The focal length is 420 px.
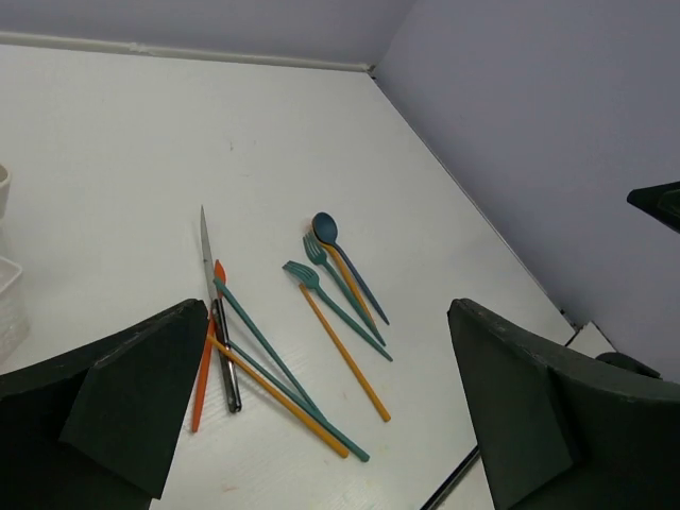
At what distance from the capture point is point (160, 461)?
111mm

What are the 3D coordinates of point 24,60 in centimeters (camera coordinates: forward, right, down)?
(49.2, -38.0, -24.0)

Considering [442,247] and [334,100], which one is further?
[334,100]

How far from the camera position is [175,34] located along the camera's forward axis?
0.637 metres

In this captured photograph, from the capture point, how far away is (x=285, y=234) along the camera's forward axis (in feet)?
1.782

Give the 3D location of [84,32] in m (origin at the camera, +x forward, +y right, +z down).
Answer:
(0.560, -0.353, -0.312)

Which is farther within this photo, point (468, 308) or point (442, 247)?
point (442, 247)

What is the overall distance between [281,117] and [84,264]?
39.6 cm

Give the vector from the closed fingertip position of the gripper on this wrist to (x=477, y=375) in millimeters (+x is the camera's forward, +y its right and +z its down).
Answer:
(-32, 44, 16)

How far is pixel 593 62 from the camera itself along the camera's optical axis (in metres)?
0.690

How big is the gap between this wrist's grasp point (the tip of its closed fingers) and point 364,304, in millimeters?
392

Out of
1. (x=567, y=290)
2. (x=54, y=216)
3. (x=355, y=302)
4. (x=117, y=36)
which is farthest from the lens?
(x=567, y=290)

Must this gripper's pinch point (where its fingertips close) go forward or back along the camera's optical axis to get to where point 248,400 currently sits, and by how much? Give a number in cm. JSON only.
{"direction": "forward", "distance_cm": 25.4}

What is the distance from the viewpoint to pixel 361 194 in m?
0.670

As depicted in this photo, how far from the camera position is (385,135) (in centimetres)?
81.1

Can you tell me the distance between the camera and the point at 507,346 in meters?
0.096

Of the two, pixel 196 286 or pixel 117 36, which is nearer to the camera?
pixel 196 286

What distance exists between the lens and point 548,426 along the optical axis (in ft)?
0.253

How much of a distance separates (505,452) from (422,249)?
580 mm

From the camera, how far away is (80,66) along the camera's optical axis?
52.8cm

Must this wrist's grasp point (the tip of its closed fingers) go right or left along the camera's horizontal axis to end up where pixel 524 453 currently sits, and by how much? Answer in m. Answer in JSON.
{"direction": "right", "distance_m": 0.045}

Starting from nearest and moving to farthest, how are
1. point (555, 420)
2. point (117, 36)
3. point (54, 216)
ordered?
point (555, 420), point (54, 216), point (117, 36)

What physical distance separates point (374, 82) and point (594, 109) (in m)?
0.445

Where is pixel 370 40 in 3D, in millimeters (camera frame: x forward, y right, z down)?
(898, 59, -479)

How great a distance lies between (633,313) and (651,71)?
406mm

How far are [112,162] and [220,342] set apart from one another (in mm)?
250

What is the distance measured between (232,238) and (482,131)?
59.7 cm
